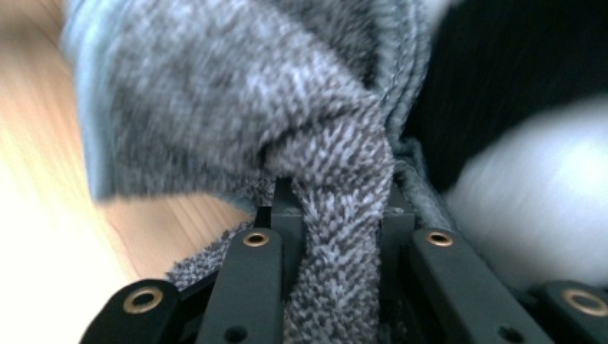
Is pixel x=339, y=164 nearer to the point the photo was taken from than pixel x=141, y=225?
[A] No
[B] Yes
[B]
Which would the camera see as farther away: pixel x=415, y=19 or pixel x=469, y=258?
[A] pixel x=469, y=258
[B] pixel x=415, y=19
[B]
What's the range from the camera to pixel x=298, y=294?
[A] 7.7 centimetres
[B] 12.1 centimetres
[A]
